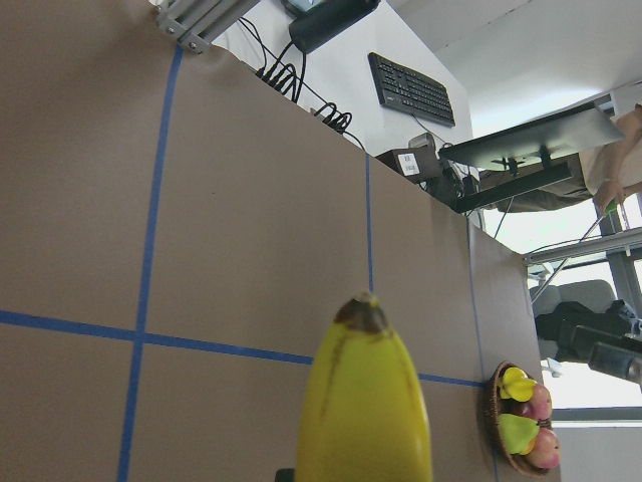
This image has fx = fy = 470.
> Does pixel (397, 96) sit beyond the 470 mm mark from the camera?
Yep
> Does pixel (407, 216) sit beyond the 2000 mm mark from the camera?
Nope
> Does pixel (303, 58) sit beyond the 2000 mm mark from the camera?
Nope
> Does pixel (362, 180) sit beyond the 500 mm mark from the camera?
Yep
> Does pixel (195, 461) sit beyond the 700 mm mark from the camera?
Nope
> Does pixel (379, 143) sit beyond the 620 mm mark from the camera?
Yep
